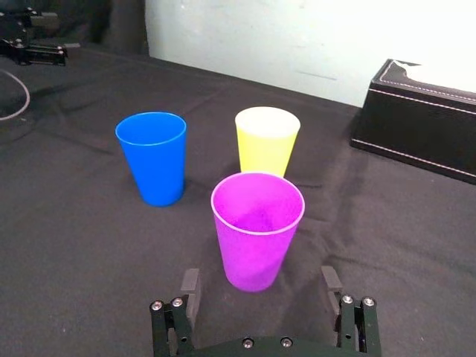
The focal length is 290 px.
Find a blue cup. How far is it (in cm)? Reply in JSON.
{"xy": [153, 156], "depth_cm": 25.8}
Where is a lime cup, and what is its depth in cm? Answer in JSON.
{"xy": [266, 140], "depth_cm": 26.8}
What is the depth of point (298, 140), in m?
0.430
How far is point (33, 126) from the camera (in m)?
0.424
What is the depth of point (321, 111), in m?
0.508
